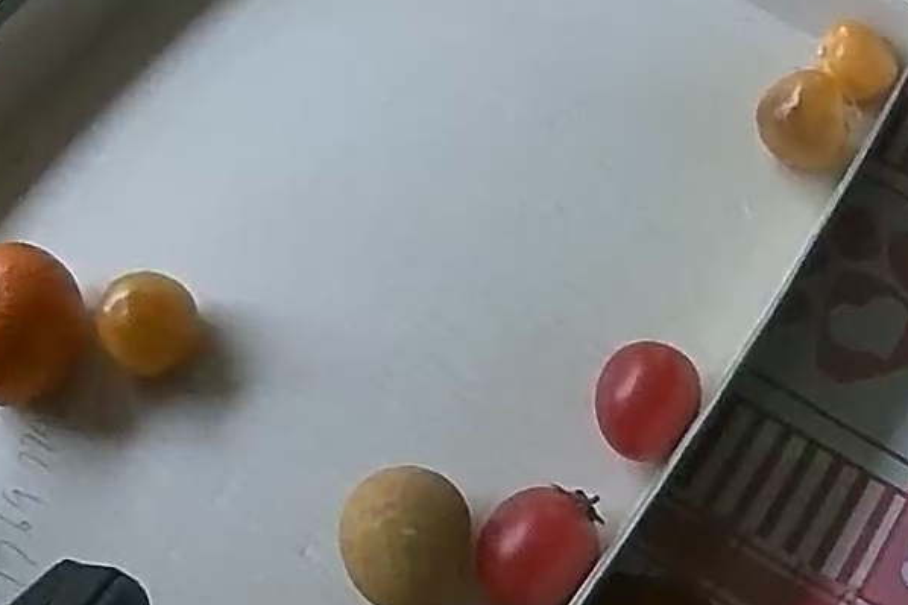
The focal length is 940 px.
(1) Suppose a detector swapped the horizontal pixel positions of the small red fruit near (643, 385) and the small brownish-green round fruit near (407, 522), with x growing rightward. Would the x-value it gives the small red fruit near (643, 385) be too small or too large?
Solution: Too small.
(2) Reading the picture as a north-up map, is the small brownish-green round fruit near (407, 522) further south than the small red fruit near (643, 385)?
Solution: Yes.
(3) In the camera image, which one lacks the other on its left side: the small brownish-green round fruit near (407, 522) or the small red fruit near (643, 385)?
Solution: The small brownish-green round fruit.
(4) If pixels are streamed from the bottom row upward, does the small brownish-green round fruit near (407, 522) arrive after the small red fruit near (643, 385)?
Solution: No.
